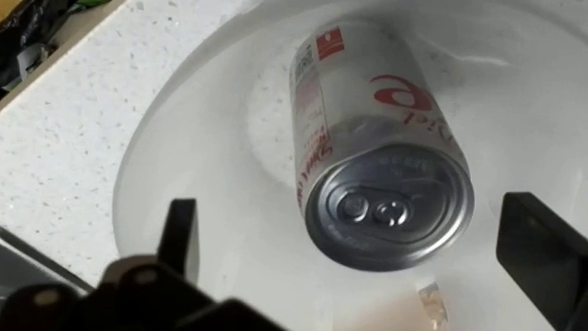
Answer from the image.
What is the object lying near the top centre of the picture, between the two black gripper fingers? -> A drink can
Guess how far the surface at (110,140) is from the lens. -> 29.1cm
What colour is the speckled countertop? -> White
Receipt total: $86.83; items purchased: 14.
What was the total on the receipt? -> The receipt total was $86.83.
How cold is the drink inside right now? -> I can't tell its temperature from a photo.
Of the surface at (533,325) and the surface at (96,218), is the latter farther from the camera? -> yes
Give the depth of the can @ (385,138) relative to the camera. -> 17.3cm
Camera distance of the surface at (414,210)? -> 18.3cm
